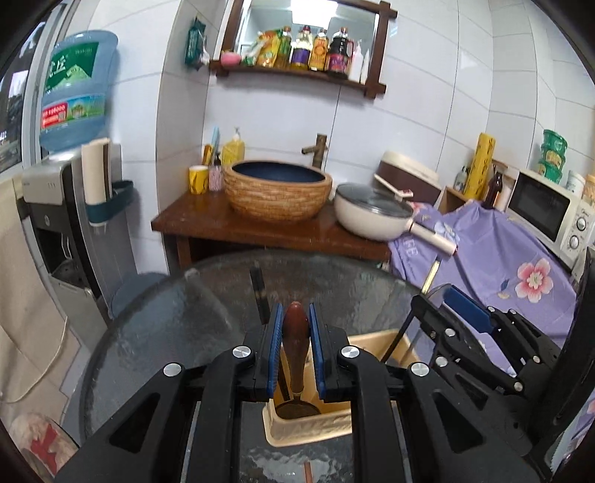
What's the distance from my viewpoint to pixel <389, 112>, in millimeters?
Approx. 862 mm.

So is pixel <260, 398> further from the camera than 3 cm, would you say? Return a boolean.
True

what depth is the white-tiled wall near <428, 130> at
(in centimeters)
Approx. 89.4 cm.

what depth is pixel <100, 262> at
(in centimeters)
Approx. 55.3 cm.

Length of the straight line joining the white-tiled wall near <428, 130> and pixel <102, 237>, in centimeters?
Approx. 145.4 cm.

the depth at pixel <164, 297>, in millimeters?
Approx. 390 mm.

